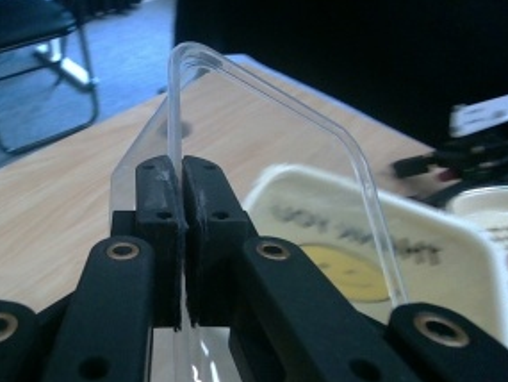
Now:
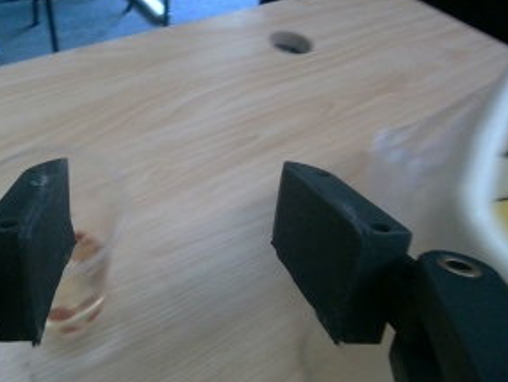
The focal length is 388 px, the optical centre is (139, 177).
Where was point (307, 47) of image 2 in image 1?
[189, 130]
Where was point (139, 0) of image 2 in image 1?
[67, 73]
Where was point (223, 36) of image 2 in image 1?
[122, 133]
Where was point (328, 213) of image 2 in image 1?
on the gripper
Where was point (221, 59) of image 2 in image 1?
[122, 155]
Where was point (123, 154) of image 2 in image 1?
[52, 252]
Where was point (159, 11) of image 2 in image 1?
[85, 81]
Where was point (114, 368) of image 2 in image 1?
out of view
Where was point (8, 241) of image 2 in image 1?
on the gripper
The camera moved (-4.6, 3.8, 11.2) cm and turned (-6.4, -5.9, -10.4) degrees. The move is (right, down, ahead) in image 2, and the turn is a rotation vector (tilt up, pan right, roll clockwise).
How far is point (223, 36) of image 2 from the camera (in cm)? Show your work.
Match in image 1: (122, 133)
Lens distortion: small
Without the rotation = (122, 133) rotated by (6.4, 5.9, 10.4) degrees = (174, 90)
Disparity in y = 90 - 36 = 54 px
Pixels from centre = 90 - 177 = -87 px
Depth = (focal length · move down - pixels from centre · move ahead) / disparity = (388 · 3.8 - (-87) · 11.2) / 54 = (1474.4 - (-974.4)) / 54 = 2448.8 / 54 = 45.3 cm
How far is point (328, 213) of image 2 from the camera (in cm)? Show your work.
Match in image 1: it moves with the camera, so can't triangulate
Depth ≈ 8.2 cm
